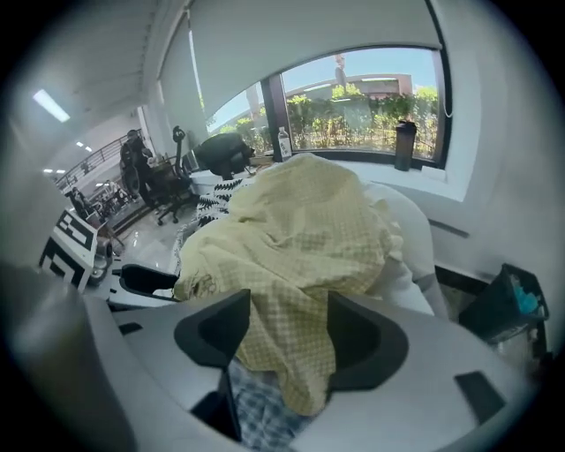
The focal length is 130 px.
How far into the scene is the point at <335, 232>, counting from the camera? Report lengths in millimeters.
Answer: It's roughly 138 mm from the lens.
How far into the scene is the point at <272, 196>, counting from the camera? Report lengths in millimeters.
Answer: It's roughly 193 mm from the lens.
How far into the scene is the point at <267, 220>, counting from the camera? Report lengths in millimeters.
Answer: It's roughly 179 mm from the lens.
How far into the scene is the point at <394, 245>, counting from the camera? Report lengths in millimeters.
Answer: It's roughly 170 mm from the lens.
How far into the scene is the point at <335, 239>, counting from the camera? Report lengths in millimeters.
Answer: It's roughly 134 mm from the lens.
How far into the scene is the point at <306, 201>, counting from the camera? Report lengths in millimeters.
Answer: It's roughly 177 mm from the lens.
